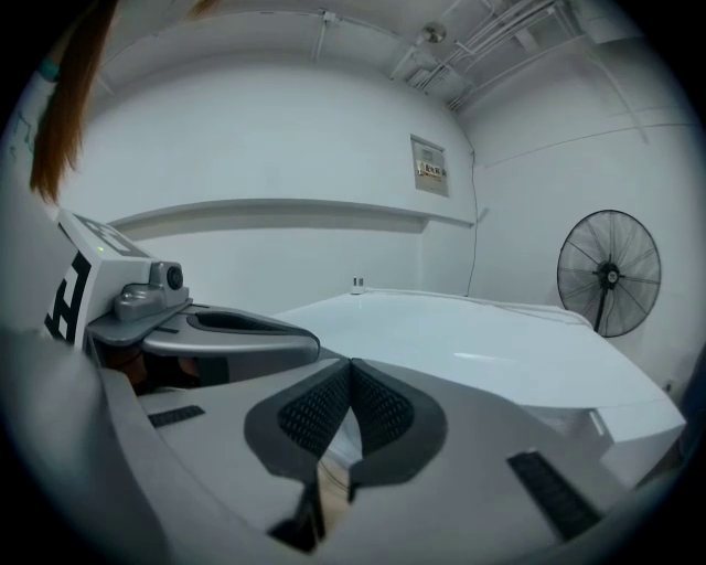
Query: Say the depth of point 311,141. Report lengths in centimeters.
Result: It's roughly 93.0 cm from the lens.
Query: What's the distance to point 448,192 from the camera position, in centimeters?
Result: Roughly 137.7 cm.
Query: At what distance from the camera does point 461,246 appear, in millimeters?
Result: 1491 mm from the camera.
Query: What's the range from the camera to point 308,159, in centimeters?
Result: Depth: 94.1 cm.
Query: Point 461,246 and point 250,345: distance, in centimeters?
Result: The distance is about 185.2 cm.
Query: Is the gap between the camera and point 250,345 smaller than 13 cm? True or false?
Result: true
